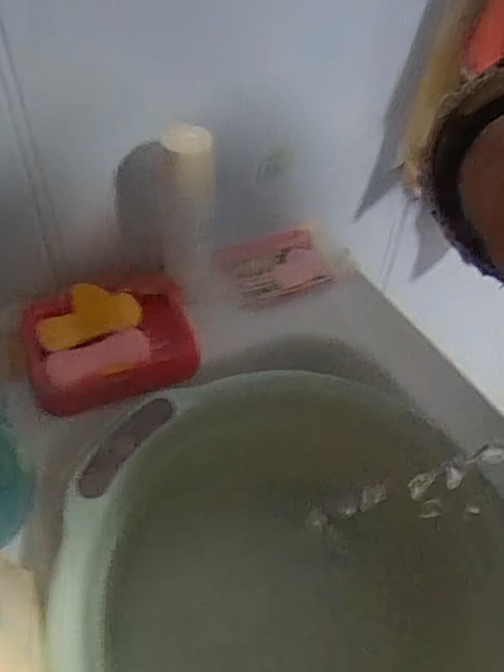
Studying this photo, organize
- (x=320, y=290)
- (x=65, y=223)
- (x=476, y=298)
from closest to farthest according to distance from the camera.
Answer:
(x=65, y=223) → (x=320, y=290) → (x=476, y=298)

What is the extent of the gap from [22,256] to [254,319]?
0.217m

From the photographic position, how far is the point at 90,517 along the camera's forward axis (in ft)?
1.109

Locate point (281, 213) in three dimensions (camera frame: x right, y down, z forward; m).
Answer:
(0.031, -0.130, 0.566)

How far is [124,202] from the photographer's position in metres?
0.464

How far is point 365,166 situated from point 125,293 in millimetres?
296

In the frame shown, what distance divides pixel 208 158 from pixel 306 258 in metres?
0.147

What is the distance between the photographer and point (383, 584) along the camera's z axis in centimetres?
41.6

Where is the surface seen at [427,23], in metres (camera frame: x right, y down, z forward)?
(0.158, -0.282, 0.483)

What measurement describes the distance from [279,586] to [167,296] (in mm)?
265

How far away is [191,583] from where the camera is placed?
1.354 ft

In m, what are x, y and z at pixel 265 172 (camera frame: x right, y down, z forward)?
(0.013, -0.155, 0.507)

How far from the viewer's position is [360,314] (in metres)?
0.514

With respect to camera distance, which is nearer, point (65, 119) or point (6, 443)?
point (6, 443)

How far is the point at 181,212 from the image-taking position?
0.507 m

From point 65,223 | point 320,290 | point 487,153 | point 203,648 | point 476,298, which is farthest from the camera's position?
point 476,298

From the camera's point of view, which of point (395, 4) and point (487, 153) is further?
point (395, 4)

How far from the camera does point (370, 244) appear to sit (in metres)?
0.664

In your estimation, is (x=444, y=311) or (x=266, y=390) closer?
(x=266, y=390)

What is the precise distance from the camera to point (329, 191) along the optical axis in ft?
1.897

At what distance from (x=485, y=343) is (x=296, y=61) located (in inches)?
22.27

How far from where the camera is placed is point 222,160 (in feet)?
1.524

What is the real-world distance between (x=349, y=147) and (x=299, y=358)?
0.736ft
